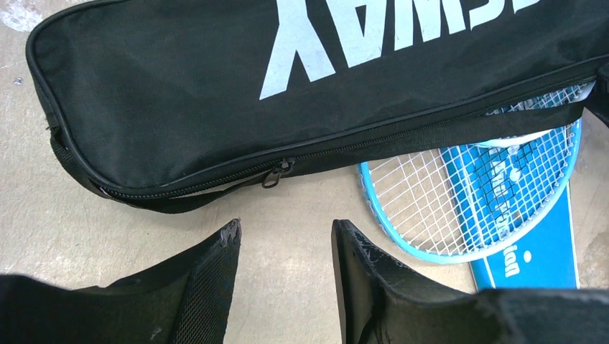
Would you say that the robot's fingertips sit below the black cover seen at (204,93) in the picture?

Yes

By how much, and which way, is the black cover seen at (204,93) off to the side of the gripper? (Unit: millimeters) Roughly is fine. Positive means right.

-48

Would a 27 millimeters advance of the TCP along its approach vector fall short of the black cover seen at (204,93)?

Yes

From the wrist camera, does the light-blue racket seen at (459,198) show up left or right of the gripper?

right

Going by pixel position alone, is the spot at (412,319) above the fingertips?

No

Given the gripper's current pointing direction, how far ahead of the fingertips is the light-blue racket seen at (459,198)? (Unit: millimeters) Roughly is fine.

74

